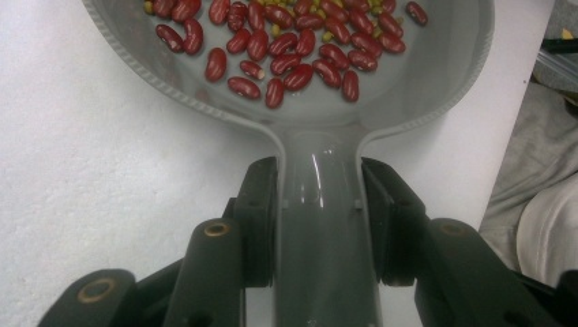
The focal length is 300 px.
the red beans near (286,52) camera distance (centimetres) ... 13.8
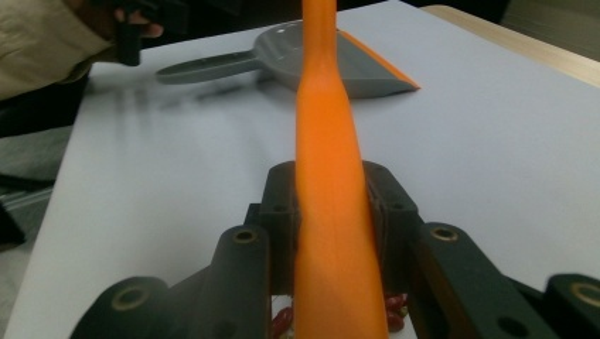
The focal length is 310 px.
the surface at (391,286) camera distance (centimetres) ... 7.8
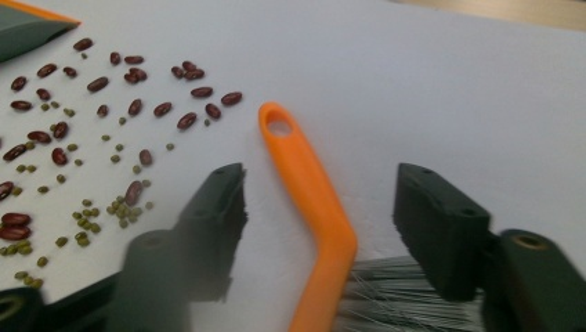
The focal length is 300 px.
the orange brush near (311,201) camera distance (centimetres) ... 16.2
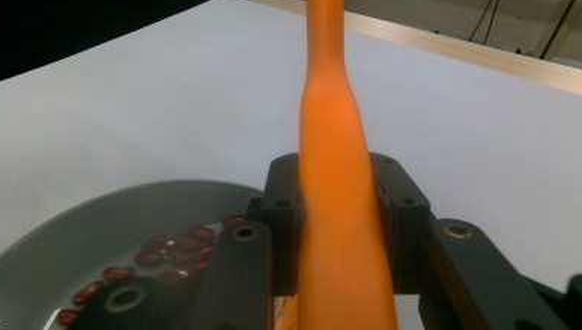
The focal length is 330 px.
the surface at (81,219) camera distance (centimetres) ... 18.3
